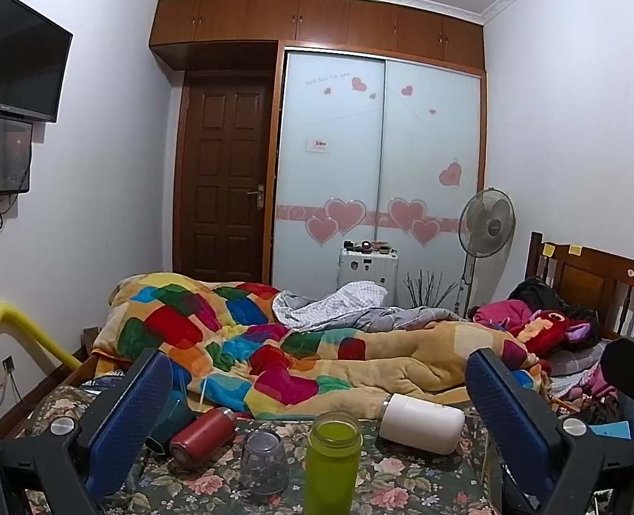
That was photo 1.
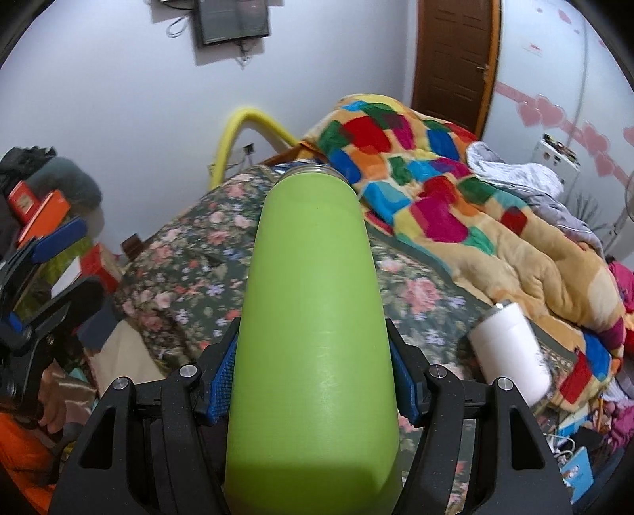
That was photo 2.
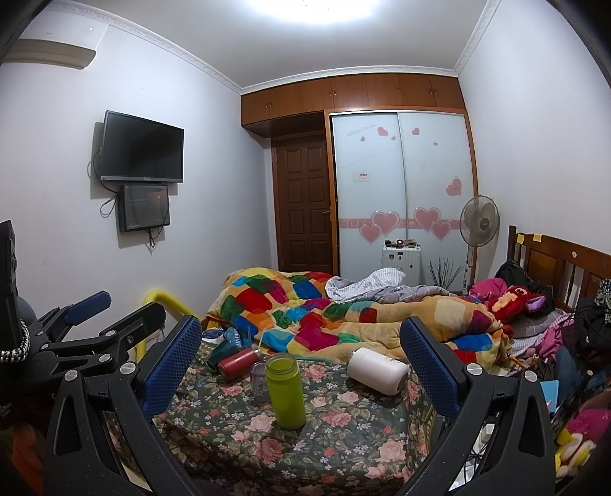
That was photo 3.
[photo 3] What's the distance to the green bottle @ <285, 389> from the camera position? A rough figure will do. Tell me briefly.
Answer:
0.4 meters from the camera.
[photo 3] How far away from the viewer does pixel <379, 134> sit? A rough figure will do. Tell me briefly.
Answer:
Pixel <379, 134> sits about 2.1 meters away.
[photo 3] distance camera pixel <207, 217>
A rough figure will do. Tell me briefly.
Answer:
It's 2.0 meters away.
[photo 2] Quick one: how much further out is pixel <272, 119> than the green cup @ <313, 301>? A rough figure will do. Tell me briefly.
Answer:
Looks like 1.2 meters.
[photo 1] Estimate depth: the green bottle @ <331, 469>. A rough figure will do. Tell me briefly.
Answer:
Roughly 0.3 meters.
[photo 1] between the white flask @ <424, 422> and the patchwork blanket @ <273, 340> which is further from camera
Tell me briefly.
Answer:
The patchwork blanket is further away.
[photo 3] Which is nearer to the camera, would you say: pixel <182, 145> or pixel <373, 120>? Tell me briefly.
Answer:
Pixel <182, 145>, I think.
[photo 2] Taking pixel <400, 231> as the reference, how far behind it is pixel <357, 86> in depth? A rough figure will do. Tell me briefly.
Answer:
Estimated 1.1 meters.
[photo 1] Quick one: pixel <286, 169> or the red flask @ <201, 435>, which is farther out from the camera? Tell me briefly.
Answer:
Pixel <286, 169> is the farther one.
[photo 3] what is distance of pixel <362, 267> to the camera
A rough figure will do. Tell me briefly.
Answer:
I'd estimate 2.4 meters.
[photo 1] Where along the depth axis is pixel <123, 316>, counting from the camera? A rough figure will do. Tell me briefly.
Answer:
1.0 meters from the camera.
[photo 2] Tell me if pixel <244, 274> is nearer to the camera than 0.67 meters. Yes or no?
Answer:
yes
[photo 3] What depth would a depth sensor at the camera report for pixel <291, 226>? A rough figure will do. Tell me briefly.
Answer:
Depth: 3.2 meters.
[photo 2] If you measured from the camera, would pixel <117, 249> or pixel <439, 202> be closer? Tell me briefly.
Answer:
Looks like pixel <439, 202>.
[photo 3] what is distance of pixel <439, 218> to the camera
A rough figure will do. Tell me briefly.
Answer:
I'd estimate 2.0 meters.
